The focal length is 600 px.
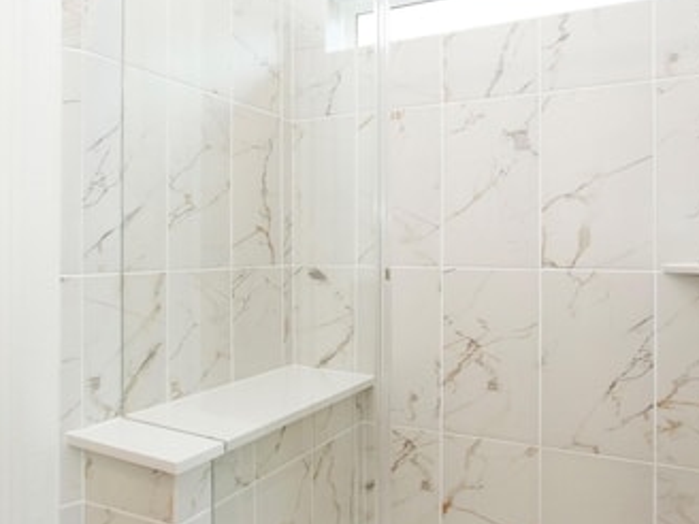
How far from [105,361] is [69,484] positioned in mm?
292

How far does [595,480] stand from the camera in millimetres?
1772

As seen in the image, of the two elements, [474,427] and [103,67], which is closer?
[103,67]

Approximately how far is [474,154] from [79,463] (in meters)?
1.38

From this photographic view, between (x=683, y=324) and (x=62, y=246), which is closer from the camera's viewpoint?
(x=62, y=246)

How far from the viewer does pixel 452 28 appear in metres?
1.96

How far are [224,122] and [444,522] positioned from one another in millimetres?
1389

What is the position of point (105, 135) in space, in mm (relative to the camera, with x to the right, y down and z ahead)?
(-609, -316, 1441)

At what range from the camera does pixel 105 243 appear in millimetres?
1445

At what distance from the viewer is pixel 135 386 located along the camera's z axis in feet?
4.93

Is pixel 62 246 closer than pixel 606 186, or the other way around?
pixel 62 246

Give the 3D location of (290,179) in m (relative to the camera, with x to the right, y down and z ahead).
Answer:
(-0.13, -0.18, 1.34)

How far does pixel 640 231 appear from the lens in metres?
1.71

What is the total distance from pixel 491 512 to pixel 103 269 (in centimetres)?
134

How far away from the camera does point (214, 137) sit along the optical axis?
1451 millimetres

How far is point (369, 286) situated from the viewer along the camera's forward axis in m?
1.28

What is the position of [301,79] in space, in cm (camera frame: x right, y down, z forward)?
(-11, -40, 131)

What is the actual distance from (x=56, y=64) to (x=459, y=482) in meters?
1.63

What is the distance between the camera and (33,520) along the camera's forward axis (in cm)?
131

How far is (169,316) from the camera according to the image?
59.5 inches

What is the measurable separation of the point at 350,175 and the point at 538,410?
0.98 metres
